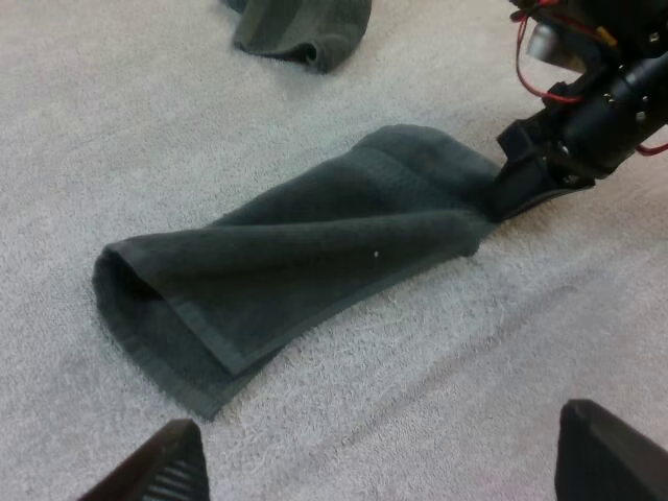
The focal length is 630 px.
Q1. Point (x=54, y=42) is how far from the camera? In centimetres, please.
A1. 51.7

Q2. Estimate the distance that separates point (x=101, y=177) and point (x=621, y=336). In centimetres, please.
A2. 39.9

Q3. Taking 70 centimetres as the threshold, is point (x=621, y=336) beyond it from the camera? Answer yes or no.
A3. no

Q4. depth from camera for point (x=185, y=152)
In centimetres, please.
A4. 48.8

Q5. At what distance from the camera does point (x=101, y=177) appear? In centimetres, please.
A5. 46.1

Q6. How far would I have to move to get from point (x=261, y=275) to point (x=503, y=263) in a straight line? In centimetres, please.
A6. 19.0

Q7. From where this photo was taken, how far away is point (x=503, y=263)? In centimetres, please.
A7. 49.3

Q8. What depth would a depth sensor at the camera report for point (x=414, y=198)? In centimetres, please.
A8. 48.7

